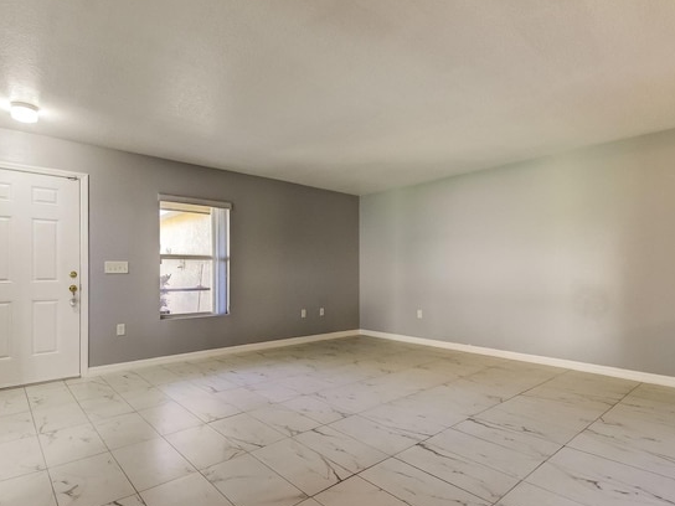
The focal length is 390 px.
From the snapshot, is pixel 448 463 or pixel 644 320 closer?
pixel 448 463

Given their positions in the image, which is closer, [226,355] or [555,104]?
[555,104]

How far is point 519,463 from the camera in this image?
2.23 metres

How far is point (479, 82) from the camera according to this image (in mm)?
2732

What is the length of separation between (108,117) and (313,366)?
125 inches

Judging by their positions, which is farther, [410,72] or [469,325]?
[469,325]

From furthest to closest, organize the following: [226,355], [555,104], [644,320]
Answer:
1. [226,355]
2. [644,320]
3. [555,104]

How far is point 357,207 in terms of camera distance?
6.71 meters

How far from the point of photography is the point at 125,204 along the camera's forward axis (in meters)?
4.20

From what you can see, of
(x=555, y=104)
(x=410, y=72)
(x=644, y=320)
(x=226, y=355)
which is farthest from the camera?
(x=226, y=355)

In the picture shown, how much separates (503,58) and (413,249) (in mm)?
3614

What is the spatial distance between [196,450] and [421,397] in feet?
6.15

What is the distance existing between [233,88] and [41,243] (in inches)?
103

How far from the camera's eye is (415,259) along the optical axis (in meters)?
5.83

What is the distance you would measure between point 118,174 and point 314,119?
2364mm

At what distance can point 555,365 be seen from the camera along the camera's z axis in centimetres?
440

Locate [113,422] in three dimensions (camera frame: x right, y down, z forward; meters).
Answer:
(-1.61, 1.22, 2.73)

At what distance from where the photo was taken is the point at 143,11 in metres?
1.92

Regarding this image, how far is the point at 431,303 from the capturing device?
18.4 ft

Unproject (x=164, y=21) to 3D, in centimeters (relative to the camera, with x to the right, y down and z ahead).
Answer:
(-91, -122, 200)

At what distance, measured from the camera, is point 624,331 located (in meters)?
3.96

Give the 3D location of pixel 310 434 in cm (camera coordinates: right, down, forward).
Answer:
(-18, 121, 257)

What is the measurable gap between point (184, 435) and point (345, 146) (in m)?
3.03
